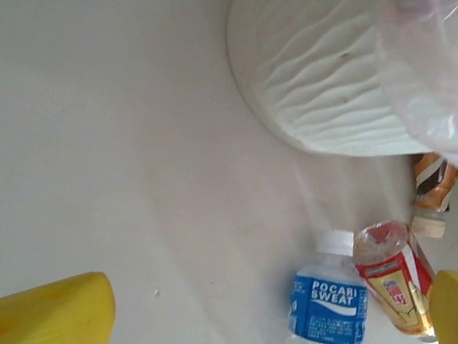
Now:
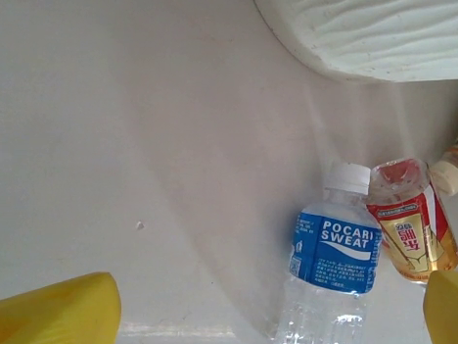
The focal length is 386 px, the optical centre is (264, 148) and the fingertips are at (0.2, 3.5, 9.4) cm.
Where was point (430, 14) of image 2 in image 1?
[368, 114]
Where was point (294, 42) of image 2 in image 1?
[279, 131]
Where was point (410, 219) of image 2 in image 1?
[394, 275]
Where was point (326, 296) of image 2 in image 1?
out of view
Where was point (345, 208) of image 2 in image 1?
[335, 269]
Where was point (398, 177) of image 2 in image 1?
[383, 238]
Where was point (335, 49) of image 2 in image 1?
[311, 136]
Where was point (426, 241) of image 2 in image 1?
[412, 296]
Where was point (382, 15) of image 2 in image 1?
[336, 114]
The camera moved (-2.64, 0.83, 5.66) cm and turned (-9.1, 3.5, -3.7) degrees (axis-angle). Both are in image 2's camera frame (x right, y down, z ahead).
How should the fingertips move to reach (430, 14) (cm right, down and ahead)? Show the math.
In image 1: (368, 114)
Lens distortion: small
With the camera's turn undone = (368, 114) rotated by (9.1, -3.5, 3.7) degrees = (349, 58)
Shift in x = 349 - 430 = -81 px
Pixels from centre = 349 - 264 = 85 px
Depth = (focal length * move right - pixels from centre * move ahead) / shift = (386 * (-2.64) - 85 * 5.66) / (-81) = (-1019.04 - 481.1) / (-81) = -1500.14 / (-81) = 18.5 cm
Right of the camera = (x - centre x) * depth / focal length = (430 - 264) * 18.5 / 386 = 8.0 cm
Down from the camera = (y - centre y) * depth / focal length = (14 - 148) * 18.5 / 386 = -6.4 cm
Offset = (right, down, depth) - fingertips = (8.0, -6.4, 18.5) - (0.2, 3.5, 9.4) = (7.8, -9.9, 9.1) cm
Would closing now pinch that exact spot? no
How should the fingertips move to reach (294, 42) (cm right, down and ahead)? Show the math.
In image 1: (279, 131)
Lens distortion: small
With the camera's turn undone = (279, 131) rotated by (9.1, -3.5, 3.7) degrees = (259, 69)
Shift in x = 259 - 294 = -35 px
Pixels from centre = 259 - 264 = -5 px
Depth = (focal length * move right - pixels from centre * move ahead) / shift = (386 * (-2.64) - (-5) * 5.66) / (-35) = (-1019.04 - (-28.3)) / (-35) = -990.74 / (-35) = 28.3 cm
Right of the camera = (x - centre x) * depth / focal length = (294 - 264) * 28.3 / 386 = 2.2 cm
Down from the camera = (y - centre y) * depth / focal length = (42 - 148) * 28.3 / 386 = -7.8 cm
Offset = (right, down, depth) - fingertips = (2.2, -7.8, 28.3) - (0.2, 3.5, 9.4) = (2.0, -11.3, 18.9) cm
Would closing now pinch that exact spot? no
